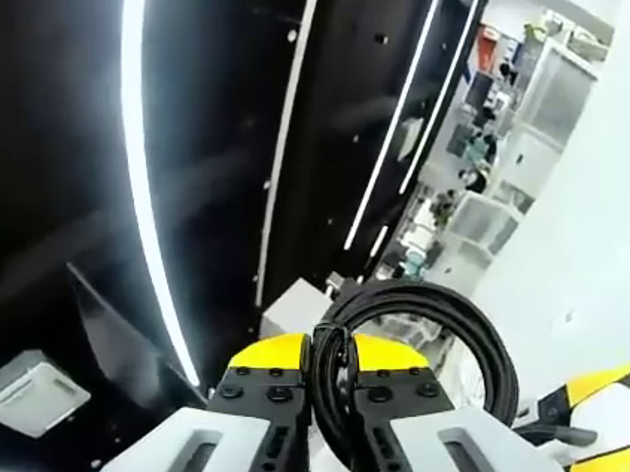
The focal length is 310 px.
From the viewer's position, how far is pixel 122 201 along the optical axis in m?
1.901

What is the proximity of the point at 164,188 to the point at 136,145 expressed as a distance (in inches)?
23.79

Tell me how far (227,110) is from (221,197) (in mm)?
802

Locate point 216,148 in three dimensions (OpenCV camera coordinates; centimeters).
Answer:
(-81.1, -70.3, 241.8)

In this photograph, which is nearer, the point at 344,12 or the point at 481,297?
the point at 481,297

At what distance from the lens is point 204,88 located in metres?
2.002

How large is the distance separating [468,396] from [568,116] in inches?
51.39

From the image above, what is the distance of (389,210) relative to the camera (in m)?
5.361

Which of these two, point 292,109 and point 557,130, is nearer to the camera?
point 557,130

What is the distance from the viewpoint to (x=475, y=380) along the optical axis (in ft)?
1.480

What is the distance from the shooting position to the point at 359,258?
5512 millimetres

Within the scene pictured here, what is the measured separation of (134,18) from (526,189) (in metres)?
2.645

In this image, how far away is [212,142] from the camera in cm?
235.0

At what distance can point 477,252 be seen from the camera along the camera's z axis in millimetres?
2313

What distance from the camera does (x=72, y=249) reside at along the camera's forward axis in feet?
5.654

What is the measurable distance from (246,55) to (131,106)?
1.023 metres

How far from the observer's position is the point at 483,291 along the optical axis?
84.1cm

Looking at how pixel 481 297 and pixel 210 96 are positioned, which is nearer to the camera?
pixel 481 297

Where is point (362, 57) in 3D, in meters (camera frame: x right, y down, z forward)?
(0.518, -1.965, 3.050)

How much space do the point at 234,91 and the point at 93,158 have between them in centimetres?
119.7

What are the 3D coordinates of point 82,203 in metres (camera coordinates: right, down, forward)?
(-1.531, -0.166, 1.654)

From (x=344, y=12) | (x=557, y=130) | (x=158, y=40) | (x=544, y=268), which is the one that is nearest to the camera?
(x=544, y=268)

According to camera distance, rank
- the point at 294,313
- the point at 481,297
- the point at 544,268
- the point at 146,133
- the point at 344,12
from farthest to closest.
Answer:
the point at 294,313 > the point at 344,12 > the point at 146,133 > the point at 481,297 > the point at 544,268
